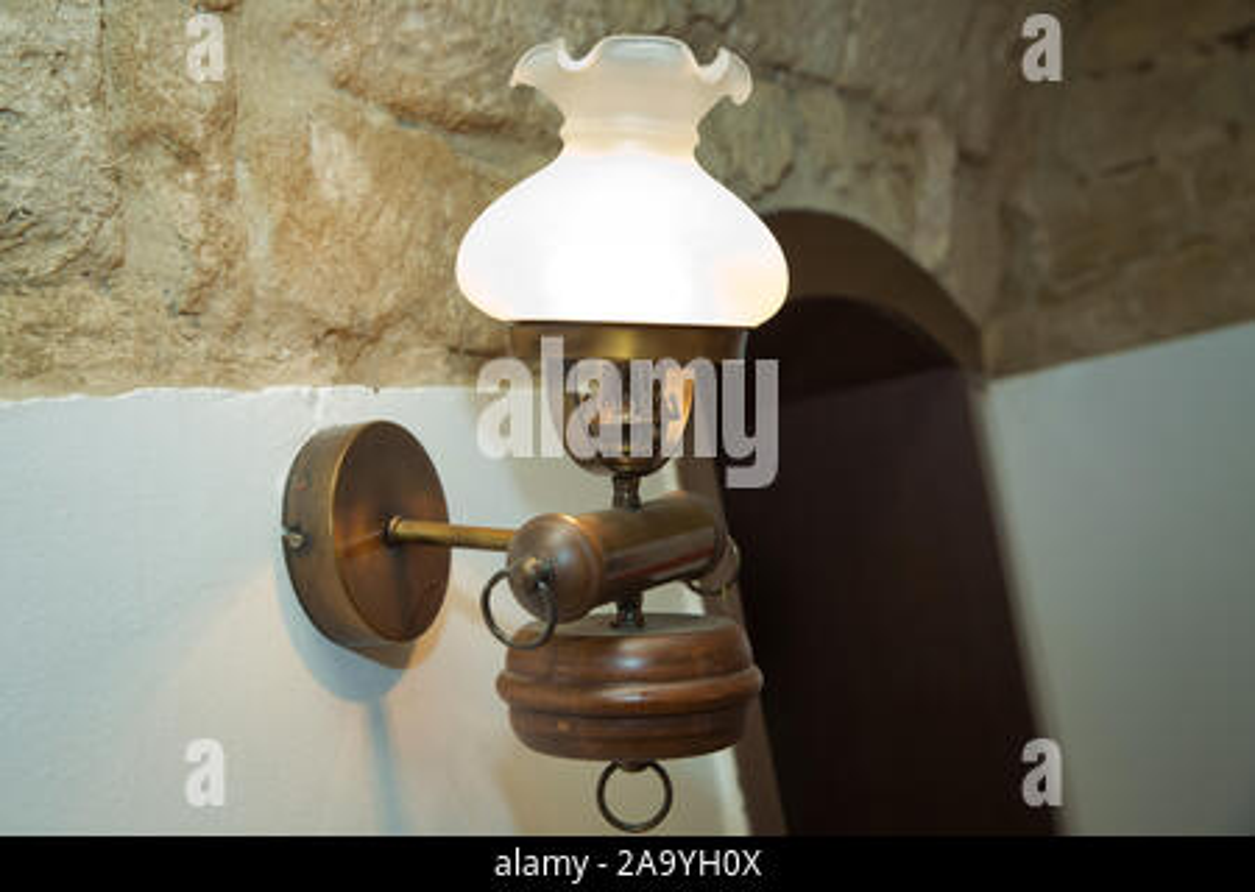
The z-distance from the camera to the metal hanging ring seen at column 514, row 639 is 86.5 cm.
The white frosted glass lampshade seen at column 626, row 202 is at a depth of 84.4 cm.
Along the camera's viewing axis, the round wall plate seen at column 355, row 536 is 92.2 cm out.
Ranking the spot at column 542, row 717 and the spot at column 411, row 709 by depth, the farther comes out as the spot at column 411, row 709.
